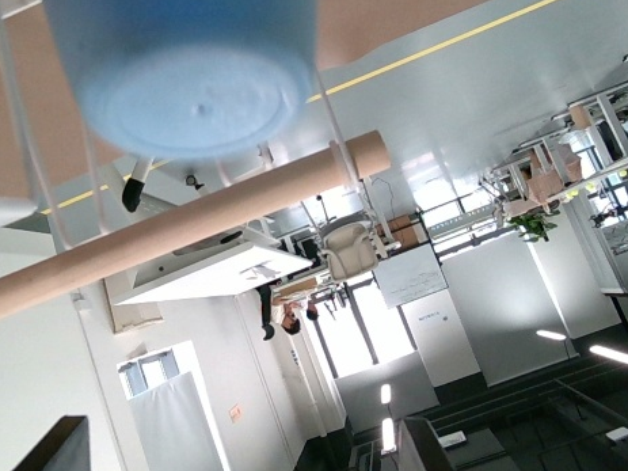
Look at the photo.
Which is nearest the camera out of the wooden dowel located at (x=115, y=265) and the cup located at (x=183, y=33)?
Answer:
cup
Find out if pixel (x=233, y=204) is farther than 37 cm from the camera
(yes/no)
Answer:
No.
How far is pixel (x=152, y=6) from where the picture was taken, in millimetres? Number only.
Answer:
122
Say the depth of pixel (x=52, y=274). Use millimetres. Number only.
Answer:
176
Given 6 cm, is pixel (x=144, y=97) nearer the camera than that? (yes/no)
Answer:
No.
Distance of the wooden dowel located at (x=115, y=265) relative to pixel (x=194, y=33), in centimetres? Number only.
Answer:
9.1
